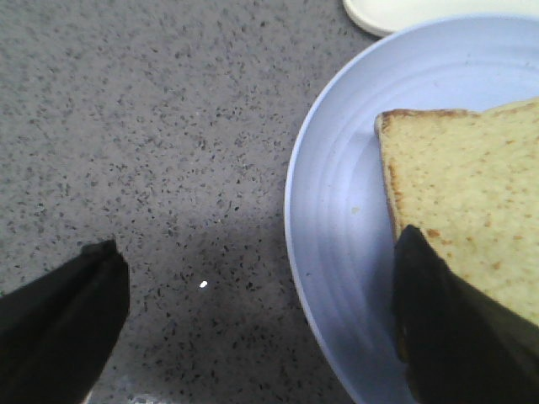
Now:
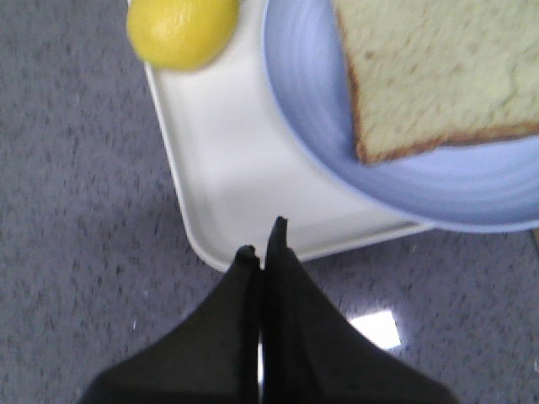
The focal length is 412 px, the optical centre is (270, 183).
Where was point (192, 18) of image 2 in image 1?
out of view
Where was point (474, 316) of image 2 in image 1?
out of view
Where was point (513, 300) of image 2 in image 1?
out of view
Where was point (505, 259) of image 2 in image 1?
out of view
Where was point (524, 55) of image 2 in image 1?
out of view
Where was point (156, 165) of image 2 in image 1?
out of view
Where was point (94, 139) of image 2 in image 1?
out of view
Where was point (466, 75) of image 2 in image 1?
out of view
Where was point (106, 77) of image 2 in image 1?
out of view
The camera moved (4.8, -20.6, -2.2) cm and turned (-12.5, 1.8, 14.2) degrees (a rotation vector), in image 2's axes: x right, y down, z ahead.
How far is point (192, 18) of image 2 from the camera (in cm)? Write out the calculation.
Match in image 1: out of view, so can't triangulate
Depth ≈ 22.8 cm
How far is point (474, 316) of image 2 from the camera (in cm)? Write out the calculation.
Match in image 1: out of view, so can't triangulate
Depth ≈ 23.9 cm
